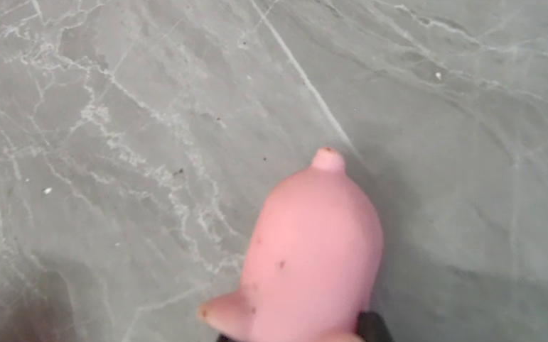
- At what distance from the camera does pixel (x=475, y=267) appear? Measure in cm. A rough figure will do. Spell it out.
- eleven centimetres
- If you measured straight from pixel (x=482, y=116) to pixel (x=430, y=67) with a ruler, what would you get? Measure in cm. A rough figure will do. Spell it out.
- two centimetres
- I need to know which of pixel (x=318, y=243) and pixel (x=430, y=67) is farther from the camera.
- pixel (x=430, y=67)
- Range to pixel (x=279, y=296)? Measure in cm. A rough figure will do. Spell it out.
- nine centimetres
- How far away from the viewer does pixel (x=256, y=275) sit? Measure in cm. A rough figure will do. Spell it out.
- ten centimetres
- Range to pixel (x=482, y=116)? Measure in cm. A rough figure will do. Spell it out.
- twelve centimetres
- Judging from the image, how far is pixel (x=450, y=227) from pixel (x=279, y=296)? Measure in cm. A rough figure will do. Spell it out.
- five centimetres
